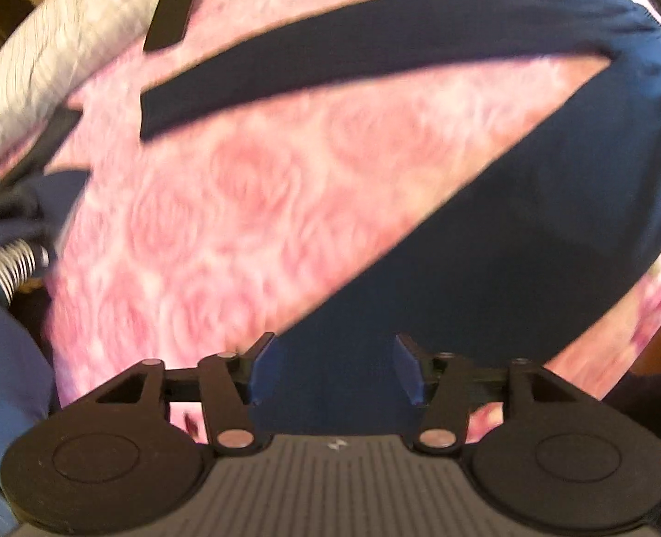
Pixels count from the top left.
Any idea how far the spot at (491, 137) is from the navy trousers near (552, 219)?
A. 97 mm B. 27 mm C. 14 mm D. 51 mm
A.
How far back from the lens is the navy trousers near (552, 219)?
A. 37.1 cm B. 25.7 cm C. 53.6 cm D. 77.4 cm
B.
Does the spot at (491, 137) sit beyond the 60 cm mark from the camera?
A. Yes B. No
B.
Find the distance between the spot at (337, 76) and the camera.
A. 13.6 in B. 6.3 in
A.
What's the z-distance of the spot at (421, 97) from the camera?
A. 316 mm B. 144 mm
A.
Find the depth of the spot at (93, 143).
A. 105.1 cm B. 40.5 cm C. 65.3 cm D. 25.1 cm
B.
